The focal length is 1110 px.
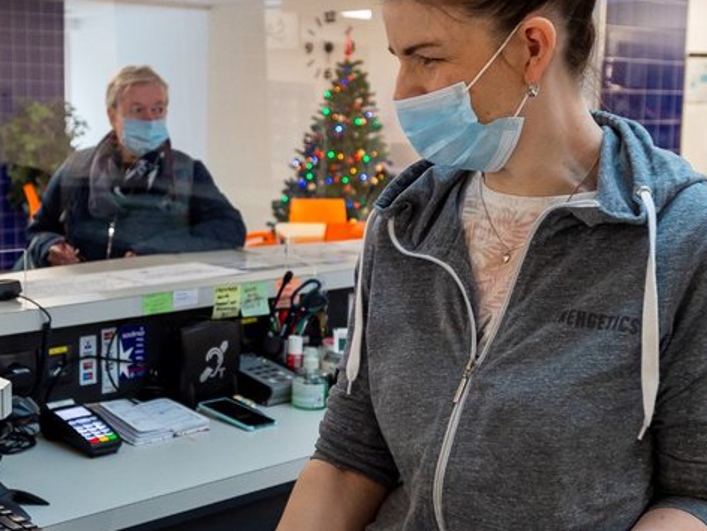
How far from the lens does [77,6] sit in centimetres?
354

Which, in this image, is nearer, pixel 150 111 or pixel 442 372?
pixel 442 372

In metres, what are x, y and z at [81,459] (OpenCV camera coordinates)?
(-0.52, 0.37, 2.08)

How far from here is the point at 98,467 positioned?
202cm

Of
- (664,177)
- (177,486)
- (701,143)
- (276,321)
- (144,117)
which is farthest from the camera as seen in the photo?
(701,143)

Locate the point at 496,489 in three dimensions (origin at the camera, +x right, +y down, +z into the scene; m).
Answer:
(0.14, 0.22, 1.08)

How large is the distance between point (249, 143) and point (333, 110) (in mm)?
2155

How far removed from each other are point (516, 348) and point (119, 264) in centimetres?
181

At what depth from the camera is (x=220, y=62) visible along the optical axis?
3972mm

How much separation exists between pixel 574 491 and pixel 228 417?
1396mm

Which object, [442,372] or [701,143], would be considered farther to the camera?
[701,143]

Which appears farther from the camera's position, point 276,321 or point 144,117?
point 144,117

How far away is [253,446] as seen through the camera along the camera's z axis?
219 centimetres

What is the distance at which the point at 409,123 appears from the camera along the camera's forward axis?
4.09 feet

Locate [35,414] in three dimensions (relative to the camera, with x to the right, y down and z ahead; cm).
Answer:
(-59, 28, 203)

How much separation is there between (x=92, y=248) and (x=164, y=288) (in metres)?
0.89

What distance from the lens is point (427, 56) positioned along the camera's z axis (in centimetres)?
119

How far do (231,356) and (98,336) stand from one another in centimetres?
33

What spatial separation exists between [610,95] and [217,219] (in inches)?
138

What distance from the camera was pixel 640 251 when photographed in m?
1.08

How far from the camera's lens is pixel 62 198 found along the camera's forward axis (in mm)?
3216

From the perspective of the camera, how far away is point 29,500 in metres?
1.77

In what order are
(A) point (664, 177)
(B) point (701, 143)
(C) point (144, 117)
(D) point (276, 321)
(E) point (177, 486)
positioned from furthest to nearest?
(B) point (701, 143) → (C) point (144, 117) → (D) point (276, 321) → (E) point (177, 486) → (A) point (664, 177)
